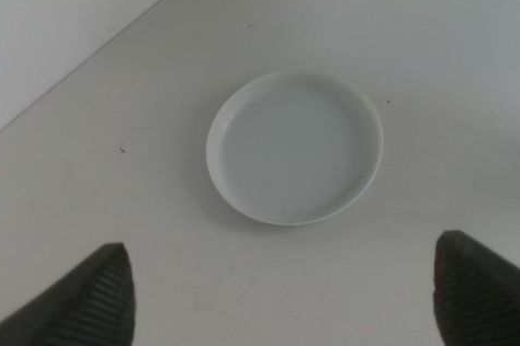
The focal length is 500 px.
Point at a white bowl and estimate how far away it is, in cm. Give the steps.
Location: (296, 136)
Endpoints: (206, 147), (382, 147)
Apparent span = 382 - 206 = 176 px
Physical span ≈ 19.0 cm
Depth = focal length * physical span / apparent span = 500 * 19.0 / 176 = 54.0 cm
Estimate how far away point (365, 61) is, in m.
0.598
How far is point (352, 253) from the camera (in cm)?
48.0
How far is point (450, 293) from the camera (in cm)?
10.9
